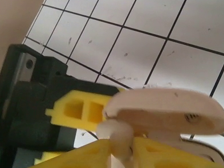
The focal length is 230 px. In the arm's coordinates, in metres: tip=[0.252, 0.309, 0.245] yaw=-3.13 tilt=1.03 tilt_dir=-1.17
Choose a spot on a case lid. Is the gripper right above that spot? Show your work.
Case lid: pixel (168, 110)
Where the gripper would land: (121, 150)
Offset right in the picture ~ 0.021 m
Offset up in the picture ~ 0.014 m
Picture right, in the arm's axes = (cos(yaw), sin(yaw)) = (cos(-3.13), sin(-3.13)) = (-1.000, -0.012)
Picture up, in the arm's axes = (-sin(yaw), cos(yaw)) = (0.012, -1.000)
Move = offset right * picture right + offset up * picture up = 0.021 * (-1.000, -0.012) + 0.014 * (0.012, -1.000) = (-0.021, -0.014) m
Target = tip + move = (0.252, 0.309) + (-0.021, -0.014) = (0.231, 0.295) m
Distance to move = sqrt((-0.021)**2 + (-0.014)**2) = 0.025 m
Lined up (within 0.02 m)? 0.025 >= 0.02, so no
